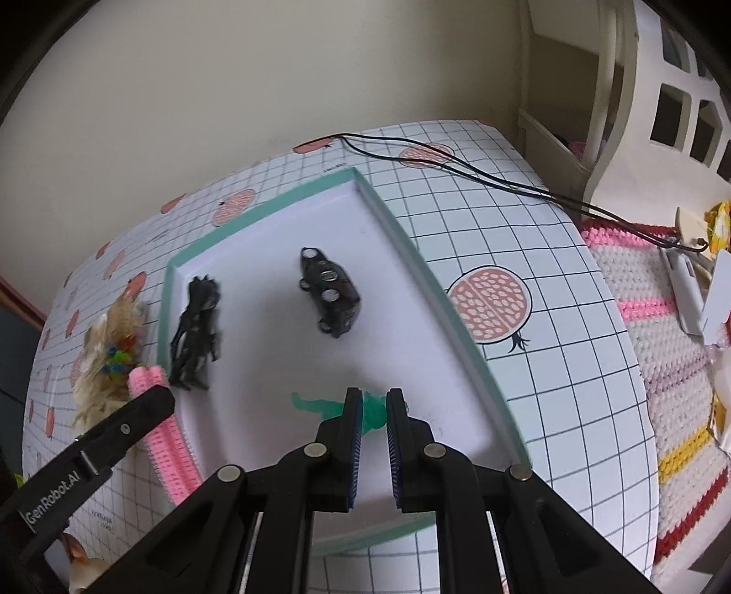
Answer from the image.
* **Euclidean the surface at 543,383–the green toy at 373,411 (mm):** 114
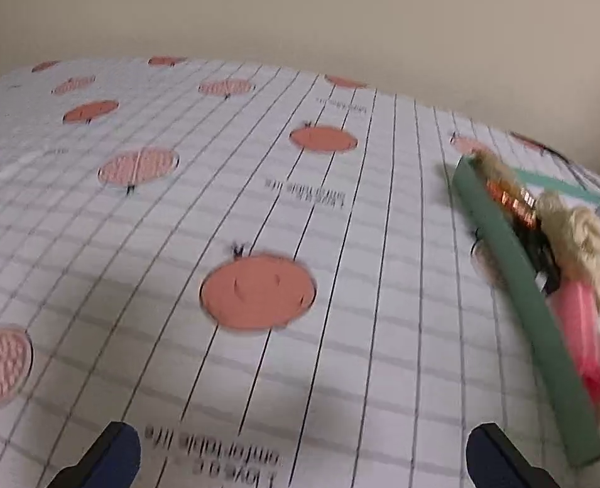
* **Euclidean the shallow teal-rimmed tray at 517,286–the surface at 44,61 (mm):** 915
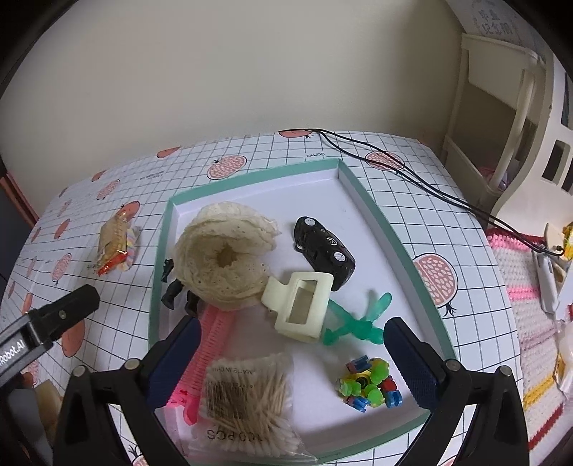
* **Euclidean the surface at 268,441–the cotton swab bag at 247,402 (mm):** 30
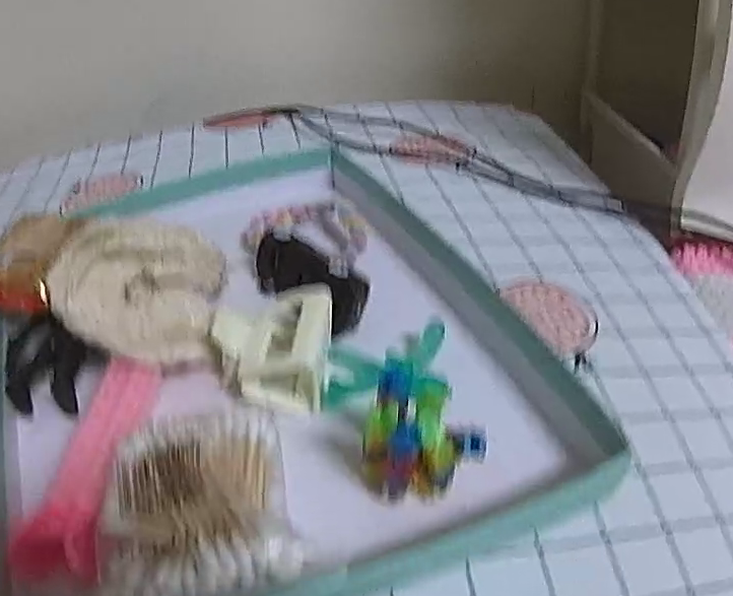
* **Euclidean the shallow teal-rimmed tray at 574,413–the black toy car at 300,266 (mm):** 146
